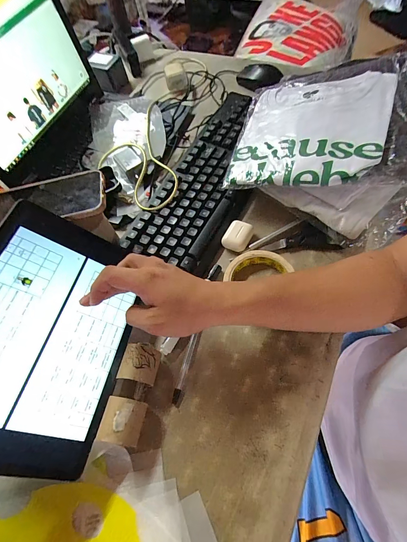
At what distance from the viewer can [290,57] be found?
791mm

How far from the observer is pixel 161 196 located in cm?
44.5

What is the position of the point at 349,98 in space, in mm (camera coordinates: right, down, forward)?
(219, -255, 420)

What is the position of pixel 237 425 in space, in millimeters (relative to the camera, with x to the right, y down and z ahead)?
(39, 173, 285)

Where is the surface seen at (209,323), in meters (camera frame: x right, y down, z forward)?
(0.007, 0.053, 0.263)

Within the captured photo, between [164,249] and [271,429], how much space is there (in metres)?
0.269

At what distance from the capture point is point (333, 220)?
36.9 cm

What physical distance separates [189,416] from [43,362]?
0.164 meters

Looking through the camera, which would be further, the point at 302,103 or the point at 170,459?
the point at 302,103

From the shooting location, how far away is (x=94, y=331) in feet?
0.990

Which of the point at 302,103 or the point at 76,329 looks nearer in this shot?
the point at 76,329

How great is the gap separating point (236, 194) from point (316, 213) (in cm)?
12.5

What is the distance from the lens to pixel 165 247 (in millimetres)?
399

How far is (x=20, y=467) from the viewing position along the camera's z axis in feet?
0.739

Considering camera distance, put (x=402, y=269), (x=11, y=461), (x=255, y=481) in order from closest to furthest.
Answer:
(x=11, y=461), (x=255, y=481), (x=402, y=269)

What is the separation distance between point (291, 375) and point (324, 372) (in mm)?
39

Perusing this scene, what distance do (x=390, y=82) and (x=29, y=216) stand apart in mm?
526

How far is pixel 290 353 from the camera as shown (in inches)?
12.50

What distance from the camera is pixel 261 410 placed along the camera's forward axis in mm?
289

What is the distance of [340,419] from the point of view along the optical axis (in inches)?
15.35

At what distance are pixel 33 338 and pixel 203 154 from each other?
382 mm

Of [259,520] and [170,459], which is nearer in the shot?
[259,520]

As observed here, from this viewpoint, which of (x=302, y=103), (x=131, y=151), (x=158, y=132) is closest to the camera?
(x=302, y=103)
